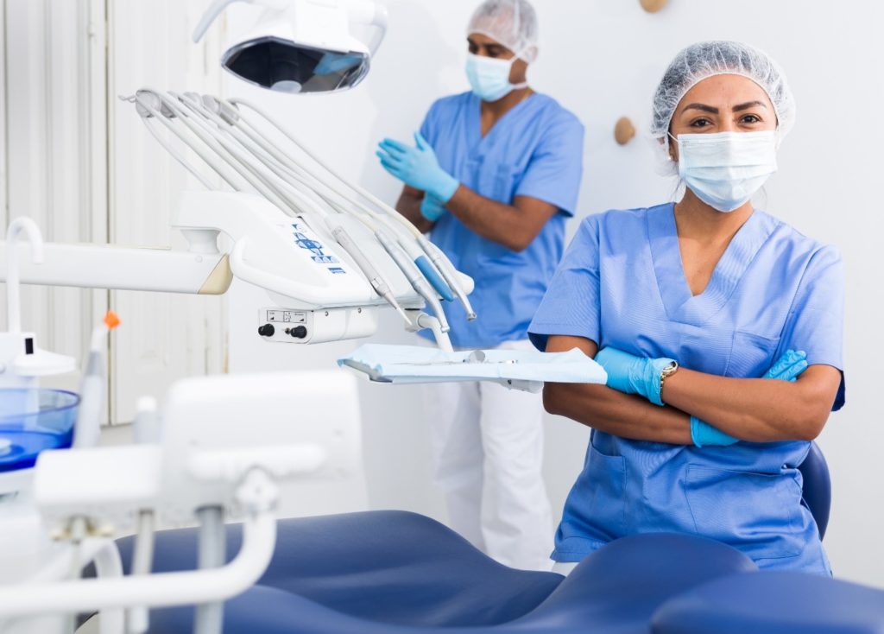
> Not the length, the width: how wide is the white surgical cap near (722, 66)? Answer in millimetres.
196 millimetres.
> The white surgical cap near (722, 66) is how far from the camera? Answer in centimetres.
227.4 centimetres.
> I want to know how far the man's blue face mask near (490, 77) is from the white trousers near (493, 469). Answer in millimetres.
884 millimetres.
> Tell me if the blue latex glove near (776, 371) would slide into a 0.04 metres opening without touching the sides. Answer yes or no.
No.
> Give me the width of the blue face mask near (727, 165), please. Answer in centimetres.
15.1 centimetres.
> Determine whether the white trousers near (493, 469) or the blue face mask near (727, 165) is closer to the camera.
The blue face mask.
